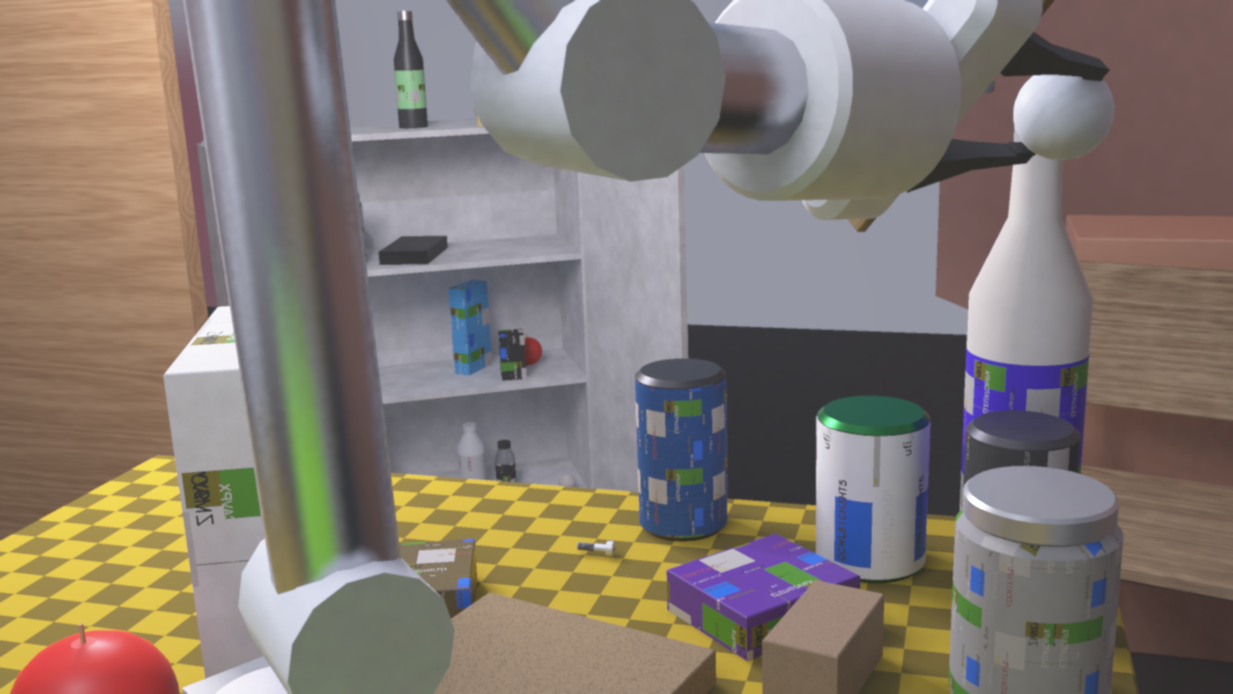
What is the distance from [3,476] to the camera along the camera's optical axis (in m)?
2.091

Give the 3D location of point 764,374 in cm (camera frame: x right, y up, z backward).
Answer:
(55.1, -10.4, -450.8)

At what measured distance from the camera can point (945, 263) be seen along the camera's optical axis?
18.127 ft

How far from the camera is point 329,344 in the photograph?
0.343 m

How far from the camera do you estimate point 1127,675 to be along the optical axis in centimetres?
68.3

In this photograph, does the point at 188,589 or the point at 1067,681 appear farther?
the point at 188,589

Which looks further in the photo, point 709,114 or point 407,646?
point 407,646

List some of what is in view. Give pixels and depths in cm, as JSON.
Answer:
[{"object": "bolt", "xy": [599, 548], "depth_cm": 85.5}]

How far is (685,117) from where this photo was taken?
0.332 m

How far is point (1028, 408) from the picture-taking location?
0.763 m

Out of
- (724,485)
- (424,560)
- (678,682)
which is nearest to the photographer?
(678,682)

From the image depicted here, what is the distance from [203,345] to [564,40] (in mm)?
434

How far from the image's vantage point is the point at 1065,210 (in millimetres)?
4603

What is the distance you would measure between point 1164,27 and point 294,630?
425.0 cm

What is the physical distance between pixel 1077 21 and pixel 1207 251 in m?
2.462

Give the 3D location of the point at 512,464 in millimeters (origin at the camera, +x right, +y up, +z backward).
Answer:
(-233, -263, -2696)

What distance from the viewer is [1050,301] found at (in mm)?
745

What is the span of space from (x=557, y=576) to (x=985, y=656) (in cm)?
30.8
